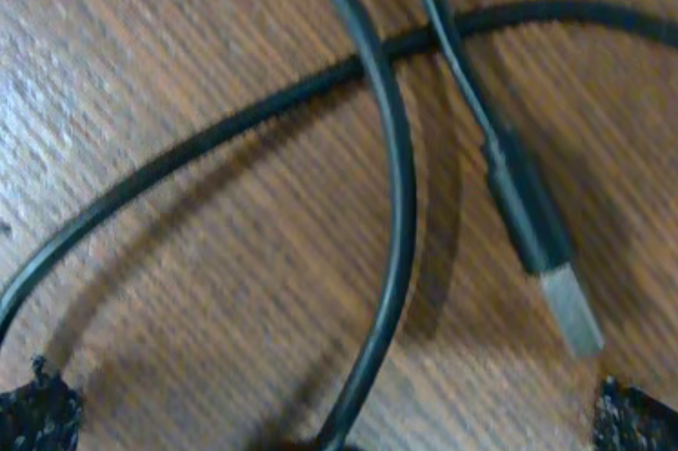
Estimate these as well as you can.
Question: Relative to where the hand is now, is the small plug at (537, 230) left or right?
Answer: right

Question: How much does the wrist need to advance for the fingertips to be even with the small plug at (537, 230) in cm?
Answer: 0.8

Question: To center the gripper's aim on the small plug at (537, 230), which vertical direction in the camera picture?
Answer: up

